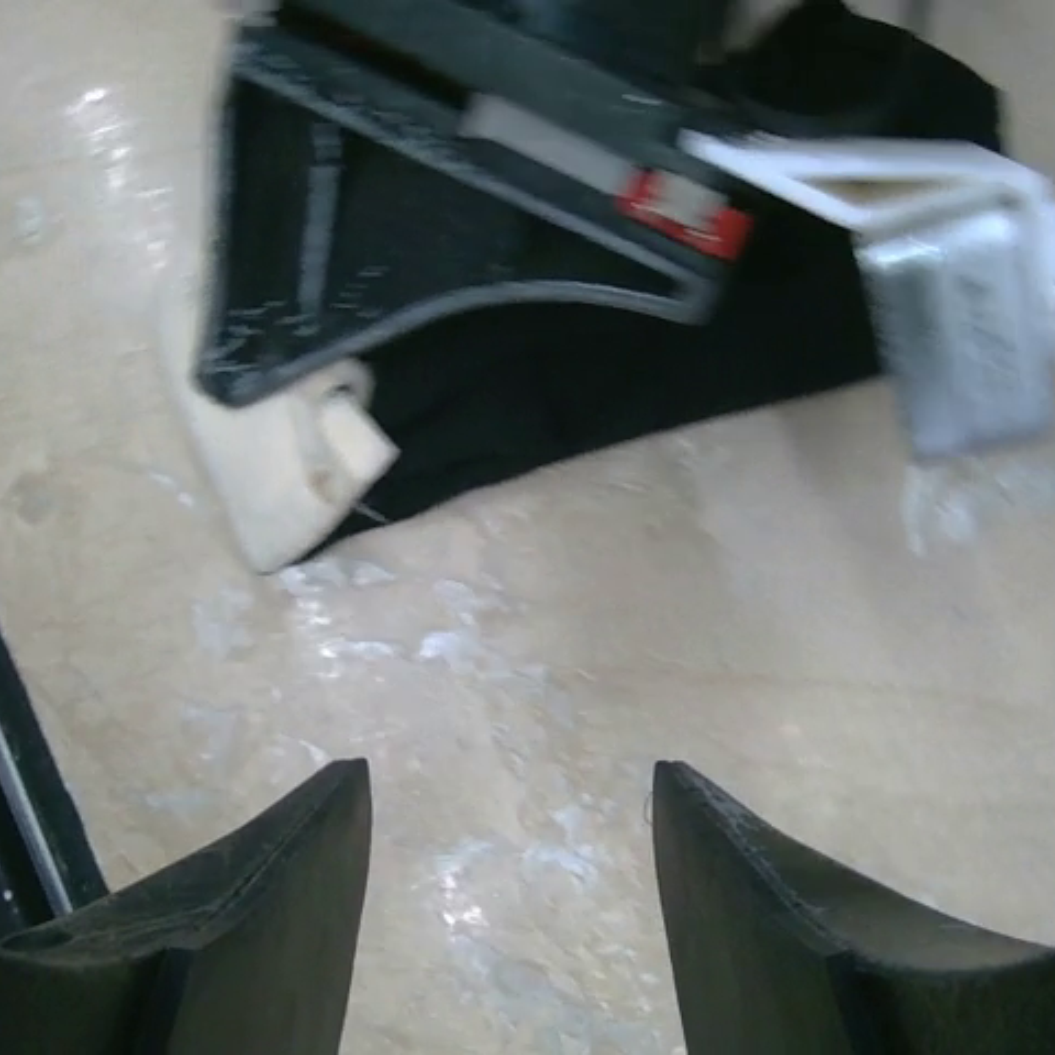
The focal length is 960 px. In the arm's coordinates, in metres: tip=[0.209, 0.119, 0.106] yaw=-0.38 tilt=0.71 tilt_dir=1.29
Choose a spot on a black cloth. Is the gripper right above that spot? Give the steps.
Black cloth: at (524, 385)
Spot straight below the gripper: (545, 666)
Error right in the picture: about -0.005 m
Error up in the picture: about 0.071 m
Picture right, in the arm's axes = (cos(yaw), sin(yaw)) = (cos(-0.38), sin(-0.38)) = (0.929, -0.371)
Picture up, in the arm's axes = (-sin(yaw), cos(yaw)) = (0.371, 0.929)
Move = error right * picture right + error up * picture up = -0.005 * (0.929, -0.371) + 0.071 * (0.371, 0.929) = (0.022, 0.068) m
New position = tip + move = (0.209, 0.119) + (0.022, 0.068) = (0.231, 0.187) m
Length of the move = sqrt(0.022^2 + 0.068^2) = 0.071 m
Lined up (within 0.02 m)? 0.071 >= 0.02, so no
